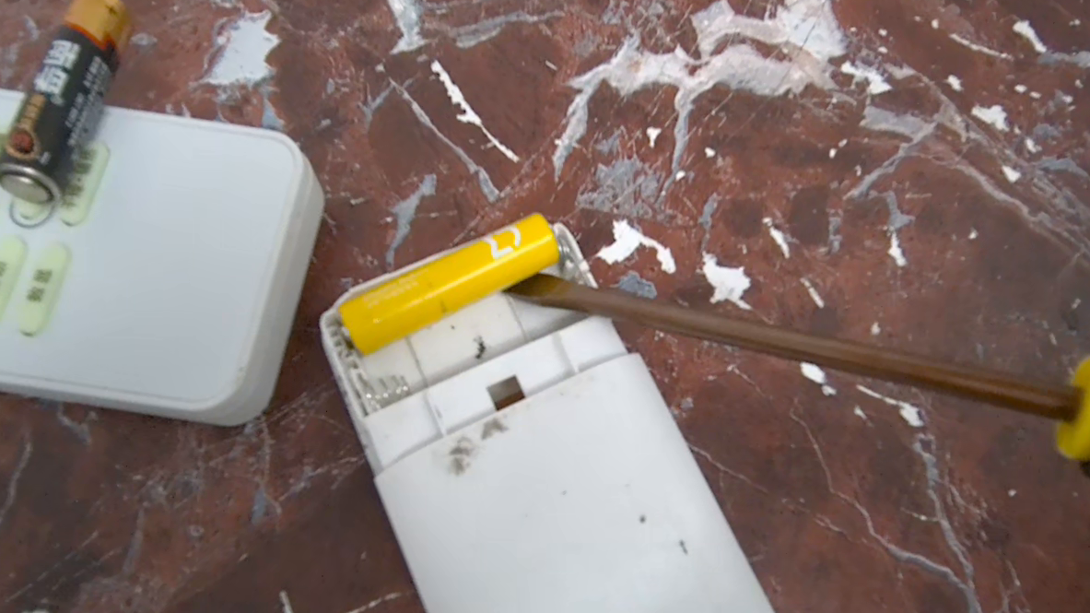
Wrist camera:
If one arm comes in from the left edge of the photo and another from the right, which arm is farther from the black battery at 66,104, right or left?
Answer: right
Trading the positions of the black battery at 66,104 and the yellow battery at 453,293, which of them, the black battery at 66,104 or the yellow battery at 453,293, moves to the left?
Answer: the yellow battery
With y growing downward, would a filter keeping objects whose y is greater than the y of the remote keep the yellow battery at 453,293?
Answer: no
